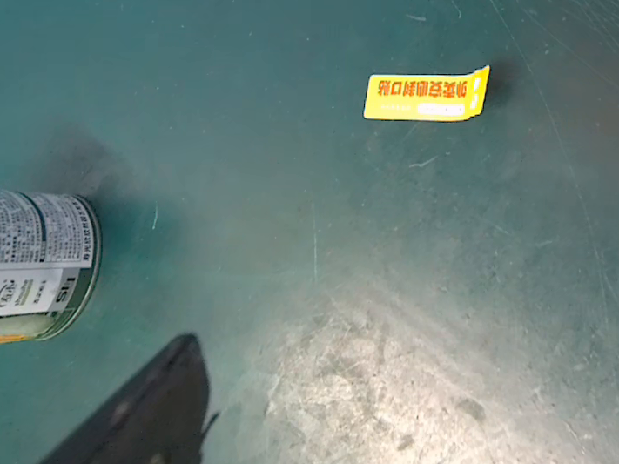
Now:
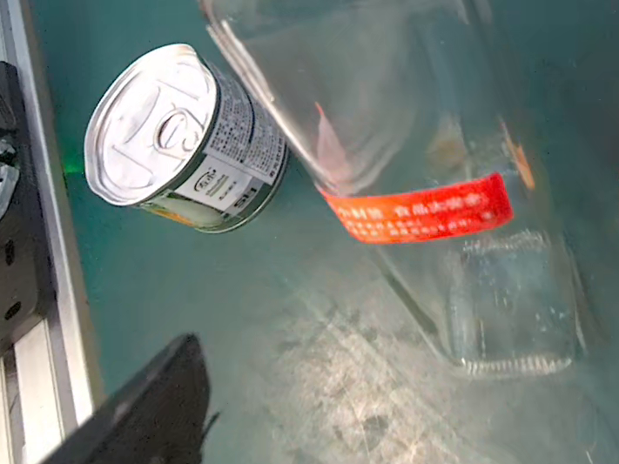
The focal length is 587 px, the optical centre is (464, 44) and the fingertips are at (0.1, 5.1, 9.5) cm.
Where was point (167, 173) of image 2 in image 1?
out of view
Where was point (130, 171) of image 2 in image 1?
out of view
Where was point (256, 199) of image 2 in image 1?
[79, 286]
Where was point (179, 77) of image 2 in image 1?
out of view
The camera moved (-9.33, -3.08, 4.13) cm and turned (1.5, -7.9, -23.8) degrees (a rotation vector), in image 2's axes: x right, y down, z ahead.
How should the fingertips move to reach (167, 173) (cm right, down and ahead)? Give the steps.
Same point in image 1: out of view, so can't triangulate
Depth by eye ≈ 28.1 cm
Right of the camera ≈ -14.2 cm
Down from the camera ≈ 5.8 cm
From the fingertips = (right, down, depth) − fingertips = (-14.2, 5.8, 28.1) − (0.1, 5.1, 9.5) = (-14.3, 0.7, 18.6) cm
Between the fingers? no
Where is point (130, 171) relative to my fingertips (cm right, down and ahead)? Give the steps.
Same point in image 1: out of view, so can't triangulate
Depth by eye ≈ 29.0 cm
Right of the camera ≈ -16.6 cm
Down from the camera ≈ 5.8 cm
From the fingertips = (right, down, depth) − fingertips = (-16.6, 5.8, 29.0) − (0.1, 5.1, 9.5) = (-16.7, 0.7, 19.5) cm
Between the fingers? no
